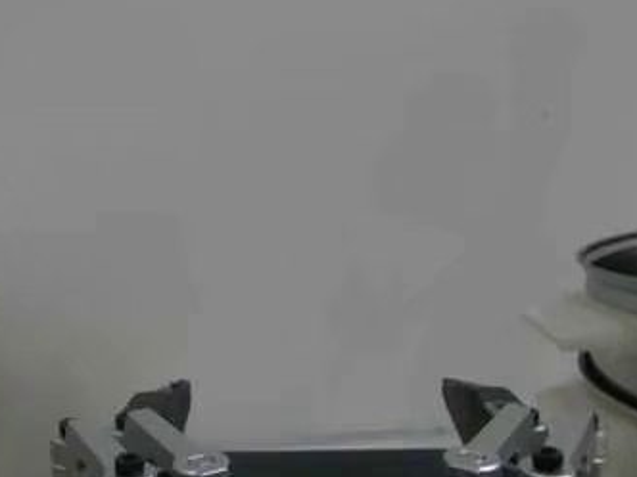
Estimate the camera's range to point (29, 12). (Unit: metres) 0.680 metres
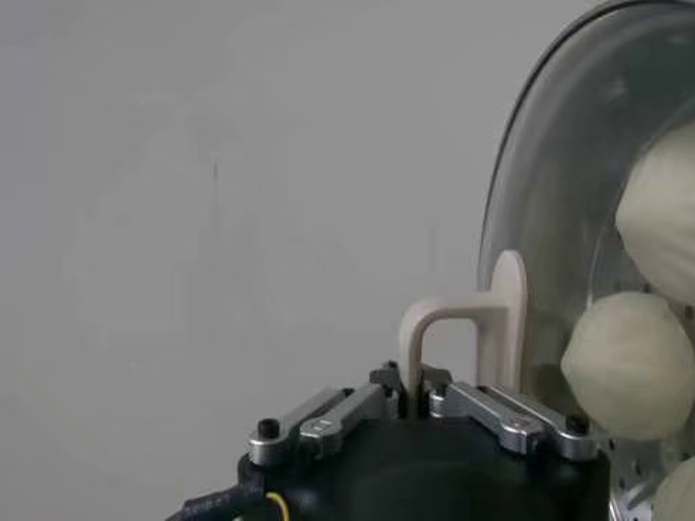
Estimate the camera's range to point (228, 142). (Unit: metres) 0.473 metres
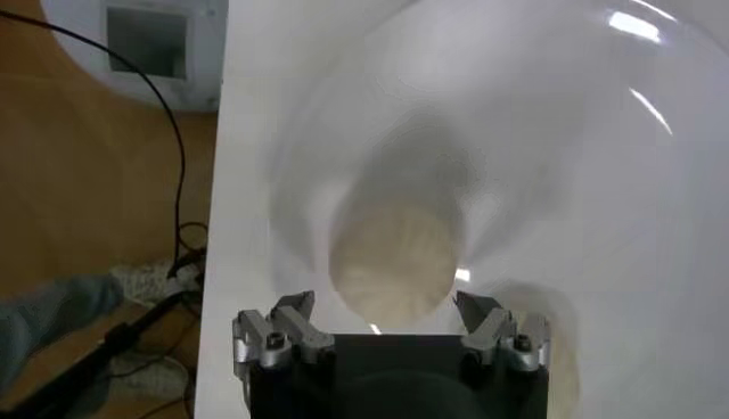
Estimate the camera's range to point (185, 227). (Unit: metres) 1.049 metres
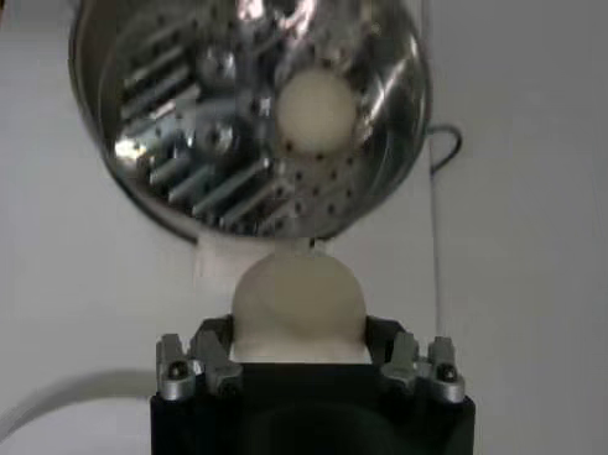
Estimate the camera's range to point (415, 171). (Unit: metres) 0.601 metres
